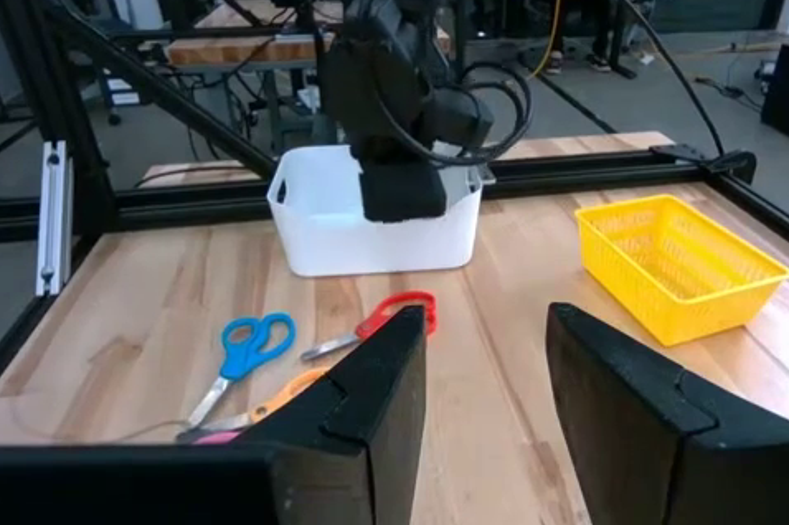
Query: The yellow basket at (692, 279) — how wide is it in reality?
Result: 17.0 centimetres.
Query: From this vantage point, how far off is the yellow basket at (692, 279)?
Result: 49.5 centimetres.
